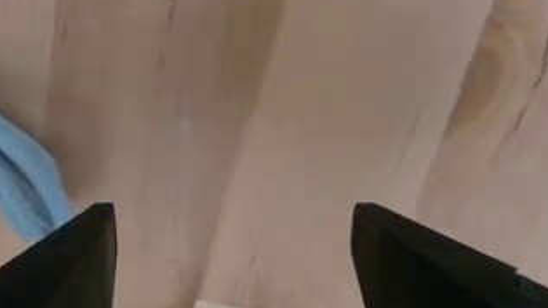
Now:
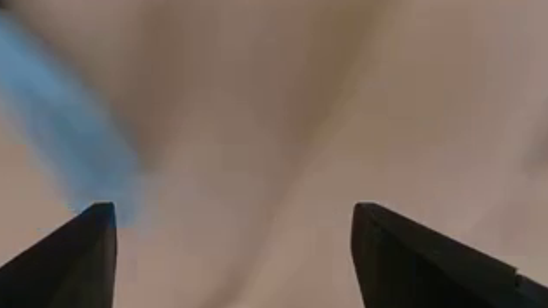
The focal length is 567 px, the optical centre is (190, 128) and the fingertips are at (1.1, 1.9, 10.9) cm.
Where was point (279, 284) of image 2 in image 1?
[235, 271]
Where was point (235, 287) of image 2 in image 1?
[195, 278]
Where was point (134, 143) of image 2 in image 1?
[64, 157]
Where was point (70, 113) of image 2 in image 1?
out of view
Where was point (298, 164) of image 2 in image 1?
[231, 154]
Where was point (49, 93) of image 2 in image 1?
out of view
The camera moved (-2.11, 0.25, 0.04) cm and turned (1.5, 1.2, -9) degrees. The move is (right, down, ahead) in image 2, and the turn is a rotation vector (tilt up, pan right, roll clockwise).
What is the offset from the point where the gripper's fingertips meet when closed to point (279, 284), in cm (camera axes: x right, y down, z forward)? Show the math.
Match in image 1: (235, 271)
Lens distortion: small
With the camera's turn undone = (235, 271) rotated by (-1.5, -1.2, 9) degrees = (199, 291)
Parallax in x = 199 - 279 = -80 px
Pixels from centre = 199 - 190 = 9 px
Depth = (focal length × move right - pixels from centre × move ahead) / parallax = (567 × (-2.11) - 9 × 0.04) / (-80) = (-1196.37 - 0.36) / (-80) = -1196.73 / (-80) = 15.0 cm
Right of the camera = (x - centre x) × depth / focal length = (279 - 190) × 15.0 / 567 = 2.4 cm
Down from the camera = (y - centre y) × depth / focal length = (284 - 128) × 15.0 / 567 = 4.1 cm
Offset = (right, down, depth) - fingertips = (2.4, 4.1, 15.0) - (1.1, 1.9, 10.9) = (1.3, 2.2, 4.1) cm
Between the fingers? no
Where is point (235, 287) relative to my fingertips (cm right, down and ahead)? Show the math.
Match in image 1: (195, 278)
Lens distortion: small
With the camera's turn undone = (195, 278) rotated by (-1.5, -1.2, 9) degrees = (158, 292)
Parallax in x = 158 - 235 = -77 px
Pixels from centre = 158 - 190 = -32 px
Depth = (focal length × move right - pixels from centre × move ahead) / parallax = (567 × (-2.11) - (-32) × 0.04) / (-77) = (-1196.37 - (-1.28)) / (-77) = -1195.09 / (-77) = 15.5 cm
Right of the camera = (x - centre x) × depth / focal length = (235 - 190) × 15.5 / 567 = 1.2 cm
Down from the camera = (y - centre y) × depth / focal length = (287 - 128) × 15.5 / 567 = 4.3 cm
Offset = (right, down, depth) - fingertips = (1.2, 4.3, 15.5) - (1.1, 1.9, 10.9) = (0.1, 2.4, 4.6) cm
Between the fingers? no
